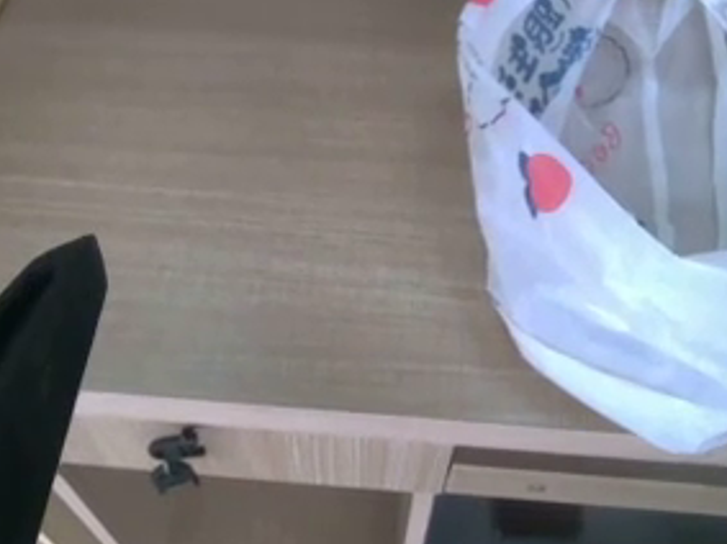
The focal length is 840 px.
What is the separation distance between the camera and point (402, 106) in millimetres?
525

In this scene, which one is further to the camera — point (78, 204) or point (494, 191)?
point (78, 204)

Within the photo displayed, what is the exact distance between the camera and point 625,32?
55.3 cm

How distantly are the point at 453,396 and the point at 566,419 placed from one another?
5.5 centimetres

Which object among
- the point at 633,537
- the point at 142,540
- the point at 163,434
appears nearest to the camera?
the point at 163,434

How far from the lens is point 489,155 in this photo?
0.400m

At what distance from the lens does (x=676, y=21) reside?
55.6 centimetres

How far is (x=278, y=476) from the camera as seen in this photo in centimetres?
51.2

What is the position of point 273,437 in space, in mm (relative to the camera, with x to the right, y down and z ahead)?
(-48, 90, 454)

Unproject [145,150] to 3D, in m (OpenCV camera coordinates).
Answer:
(-0.128, -0.071, 0.497)

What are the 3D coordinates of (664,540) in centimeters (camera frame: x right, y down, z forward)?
(39.3, 35.1, 109.1)

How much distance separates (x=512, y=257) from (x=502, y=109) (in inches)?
2.71

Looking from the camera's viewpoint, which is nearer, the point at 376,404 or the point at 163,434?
the point at 376,404

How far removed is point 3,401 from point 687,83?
0.520 meters

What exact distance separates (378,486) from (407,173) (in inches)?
7.60

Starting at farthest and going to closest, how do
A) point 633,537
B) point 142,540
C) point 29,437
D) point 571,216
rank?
point 633,537, point 142,540, point 571,216, point 29,437

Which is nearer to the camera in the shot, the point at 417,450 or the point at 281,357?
the point at 281,357

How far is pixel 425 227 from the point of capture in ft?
1.548

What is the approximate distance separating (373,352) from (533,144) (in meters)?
0.128

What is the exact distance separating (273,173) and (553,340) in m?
0.194

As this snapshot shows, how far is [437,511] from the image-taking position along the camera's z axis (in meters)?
1.103

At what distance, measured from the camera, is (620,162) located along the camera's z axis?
0.496 m

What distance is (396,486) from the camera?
0.519 meters
